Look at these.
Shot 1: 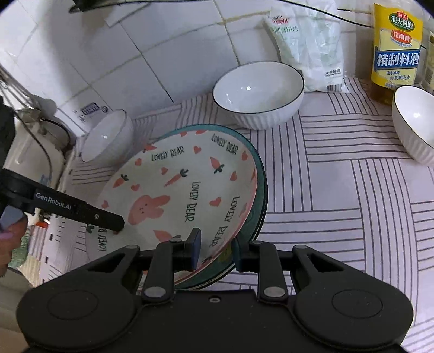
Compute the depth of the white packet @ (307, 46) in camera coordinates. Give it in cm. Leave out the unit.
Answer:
19.9
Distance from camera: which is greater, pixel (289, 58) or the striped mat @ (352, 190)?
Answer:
pixel (289, 58)
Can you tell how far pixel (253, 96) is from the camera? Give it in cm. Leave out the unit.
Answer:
27.6
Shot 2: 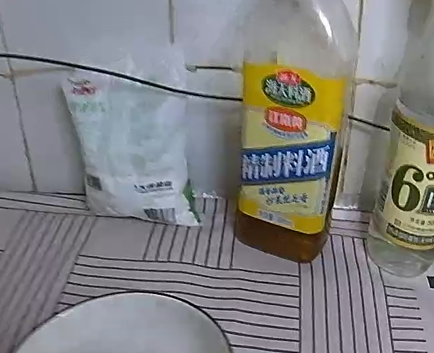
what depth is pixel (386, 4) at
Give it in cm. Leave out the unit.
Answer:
39.1
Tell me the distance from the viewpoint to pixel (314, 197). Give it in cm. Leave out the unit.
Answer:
38.9
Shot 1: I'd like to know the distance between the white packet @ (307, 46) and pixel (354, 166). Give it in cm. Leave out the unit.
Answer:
17.0
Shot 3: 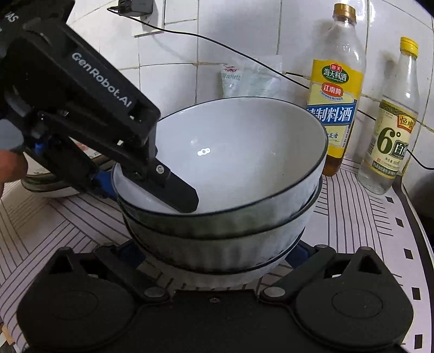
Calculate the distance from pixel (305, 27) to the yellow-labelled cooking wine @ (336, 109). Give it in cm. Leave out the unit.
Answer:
16.2
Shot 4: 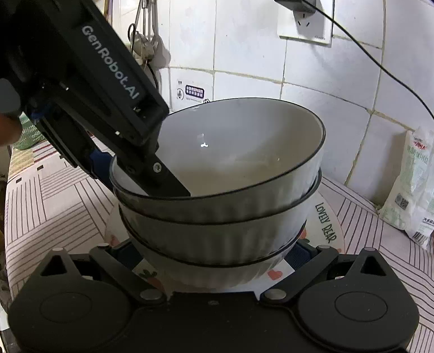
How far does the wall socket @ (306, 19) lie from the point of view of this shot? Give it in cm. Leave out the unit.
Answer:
23.2
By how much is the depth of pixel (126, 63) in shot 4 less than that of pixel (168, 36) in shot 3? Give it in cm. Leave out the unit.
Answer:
25.6
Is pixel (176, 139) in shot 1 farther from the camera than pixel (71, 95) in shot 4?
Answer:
Yes
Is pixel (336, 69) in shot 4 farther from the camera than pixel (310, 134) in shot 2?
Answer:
No
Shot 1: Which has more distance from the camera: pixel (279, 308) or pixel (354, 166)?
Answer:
pixel (354, 166)
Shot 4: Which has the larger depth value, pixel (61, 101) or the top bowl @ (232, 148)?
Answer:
top bowl @ (232, 148)
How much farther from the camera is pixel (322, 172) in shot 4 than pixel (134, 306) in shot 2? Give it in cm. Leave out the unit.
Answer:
6.6
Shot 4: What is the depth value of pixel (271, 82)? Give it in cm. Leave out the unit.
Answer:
33.7
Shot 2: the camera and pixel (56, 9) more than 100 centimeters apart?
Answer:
No
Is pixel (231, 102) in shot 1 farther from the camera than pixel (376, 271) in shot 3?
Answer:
Yes
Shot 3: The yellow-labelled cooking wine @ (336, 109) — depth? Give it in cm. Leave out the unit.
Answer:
22.2
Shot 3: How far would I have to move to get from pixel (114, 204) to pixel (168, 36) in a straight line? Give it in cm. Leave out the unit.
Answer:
35.6
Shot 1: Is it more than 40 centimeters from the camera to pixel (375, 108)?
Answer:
No
